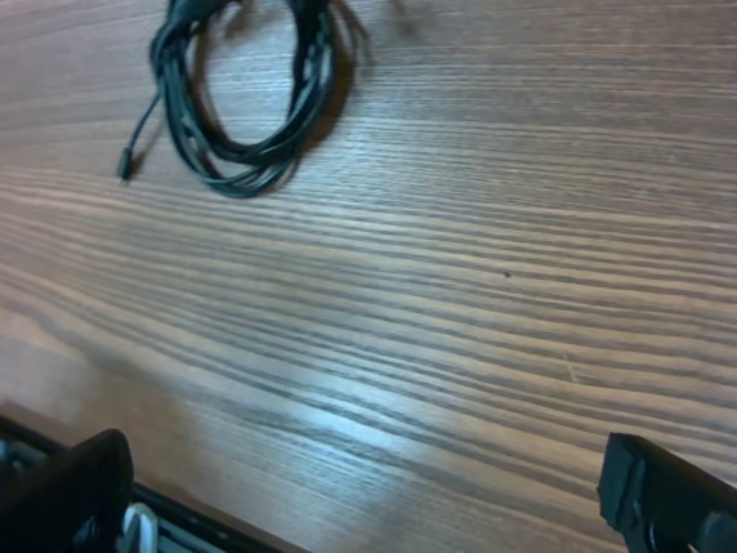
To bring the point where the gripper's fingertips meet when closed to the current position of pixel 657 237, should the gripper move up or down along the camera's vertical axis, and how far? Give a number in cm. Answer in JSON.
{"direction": "up", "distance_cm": 5.0}

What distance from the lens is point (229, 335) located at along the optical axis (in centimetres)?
31.8

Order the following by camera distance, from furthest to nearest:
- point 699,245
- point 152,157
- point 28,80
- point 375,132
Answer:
point 28,80, point 152,157, point 375,132, point 699,245

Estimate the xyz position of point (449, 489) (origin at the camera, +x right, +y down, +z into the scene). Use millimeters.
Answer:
(42, 111, 258)

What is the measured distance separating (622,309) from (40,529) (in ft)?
0.68

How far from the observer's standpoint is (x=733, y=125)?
0.602 feet

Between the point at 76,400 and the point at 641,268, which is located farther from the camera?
the point at 76,400

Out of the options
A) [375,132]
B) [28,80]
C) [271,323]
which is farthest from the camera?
[28,80]

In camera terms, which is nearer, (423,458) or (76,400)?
(423,458)

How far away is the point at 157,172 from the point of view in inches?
13.05

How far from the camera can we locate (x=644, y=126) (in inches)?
7.77

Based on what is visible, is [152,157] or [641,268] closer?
[641,268]

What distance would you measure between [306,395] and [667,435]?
185mm

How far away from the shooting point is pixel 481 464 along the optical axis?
248mm

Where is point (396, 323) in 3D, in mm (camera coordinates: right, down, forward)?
(15, 24, 261)

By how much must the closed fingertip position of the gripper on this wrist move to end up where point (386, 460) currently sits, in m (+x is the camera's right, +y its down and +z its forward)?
(0.009, 0.066, 0.179)

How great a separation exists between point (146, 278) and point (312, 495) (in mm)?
185

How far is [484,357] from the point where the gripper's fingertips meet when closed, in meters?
0.16

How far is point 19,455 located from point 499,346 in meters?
0.42

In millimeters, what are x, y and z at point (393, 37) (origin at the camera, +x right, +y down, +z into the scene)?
(12, -117, 243)

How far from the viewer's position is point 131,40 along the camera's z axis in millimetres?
329

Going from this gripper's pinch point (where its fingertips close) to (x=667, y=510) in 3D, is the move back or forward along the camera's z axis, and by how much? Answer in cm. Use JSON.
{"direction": "back", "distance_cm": 1.7}

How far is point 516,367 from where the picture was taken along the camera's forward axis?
234 mm

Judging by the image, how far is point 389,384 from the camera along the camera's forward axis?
0.877ft

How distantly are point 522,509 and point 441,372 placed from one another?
0.08 meters

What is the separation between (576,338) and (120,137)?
0.32 metres

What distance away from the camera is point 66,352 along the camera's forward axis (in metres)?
0.41
